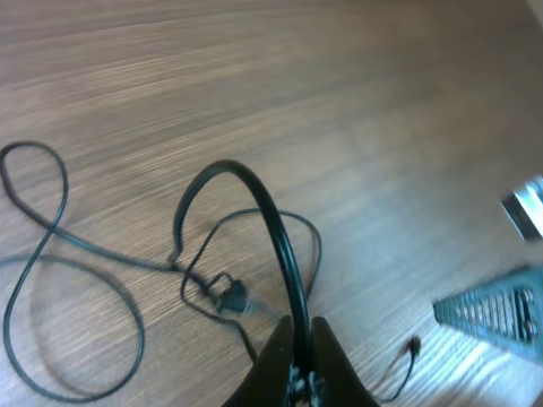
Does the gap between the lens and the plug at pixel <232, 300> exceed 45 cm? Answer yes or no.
no
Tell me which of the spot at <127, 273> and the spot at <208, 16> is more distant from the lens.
the spot at <208, 16>
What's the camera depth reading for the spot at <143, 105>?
38.4 cm
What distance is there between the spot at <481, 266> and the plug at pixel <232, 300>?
33.8 cm
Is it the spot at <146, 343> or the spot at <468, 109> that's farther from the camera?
the spot at <468, 109>
